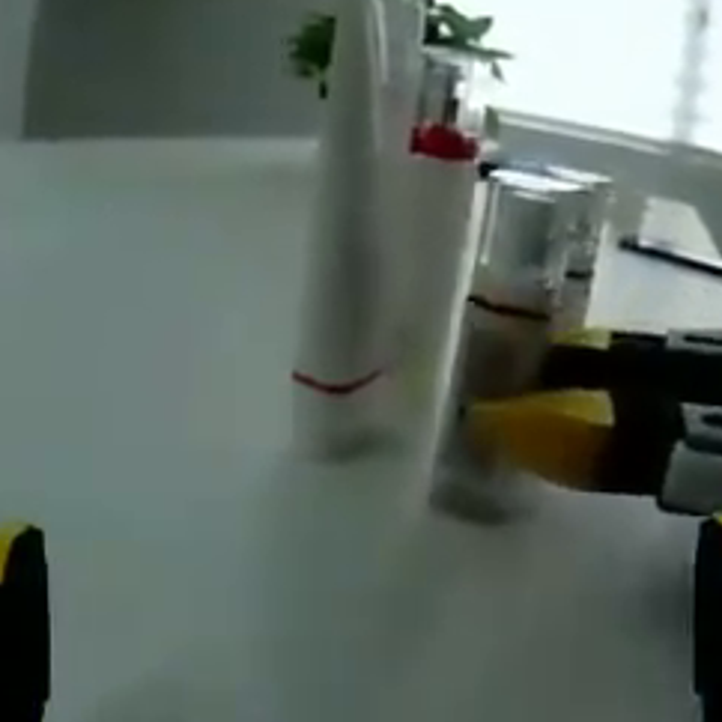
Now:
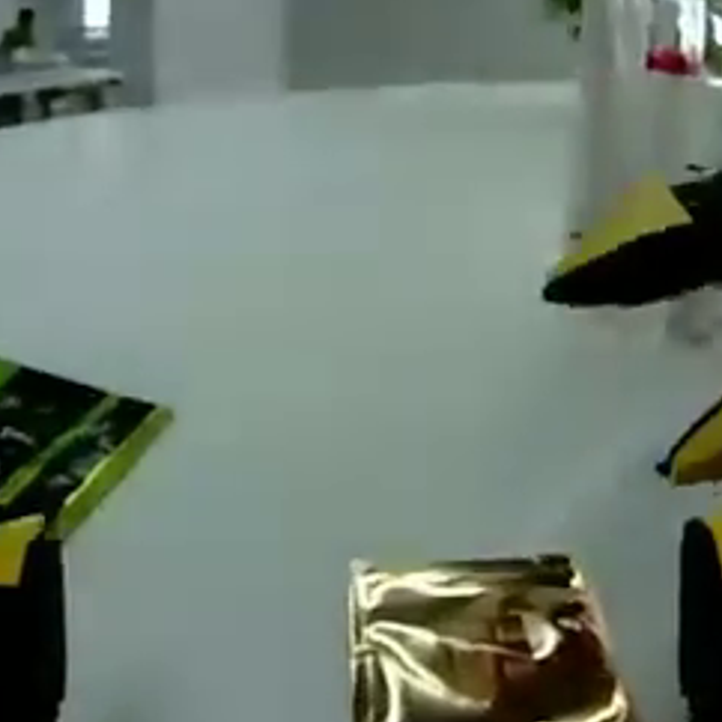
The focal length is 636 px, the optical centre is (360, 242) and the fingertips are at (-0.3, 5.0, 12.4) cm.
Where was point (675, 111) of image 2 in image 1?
[443, 199]
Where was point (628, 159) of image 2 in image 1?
[384, 249]
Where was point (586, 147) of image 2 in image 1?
[329, 228]
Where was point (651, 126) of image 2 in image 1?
[413, 214]
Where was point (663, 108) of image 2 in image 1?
[428, 194]
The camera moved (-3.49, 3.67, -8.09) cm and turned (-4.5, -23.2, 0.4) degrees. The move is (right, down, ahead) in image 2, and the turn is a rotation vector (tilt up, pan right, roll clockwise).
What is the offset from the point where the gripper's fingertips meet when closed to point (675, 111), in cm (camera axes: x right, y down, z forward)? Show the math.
In image 1: (443, 199)
Lens distortion: too large to triangulate
Estimated depth ≈ 29.7 cm
Right of the camera ≈ 16.4 cm
Down from the camera ≈ -6.8 cm
From the fingertips = (right, down, depth) − fingertips = (16.4, -6.8, 29.7) − (-0.3, 5.0, 12.4) = (16.7, -11.8, 17.3) cm
Between the fingers? no
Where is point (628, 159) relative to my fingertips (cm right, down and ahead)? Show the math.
In image 1: (384, 249)
Lens distortion: too large to triangulate
Estimated depth ≈ 29.0 cm
Right of the camera ≈ 13.1 cm
Down from the camera ≈ -4.1 cm
From the fingertips = (right, down, depth) − fingertips = (13.1, -4.1, 29.0) − (-0.3, 5.0, 12.4) = (13.4, -9.1, 16.6) cm
Between the fingers? no
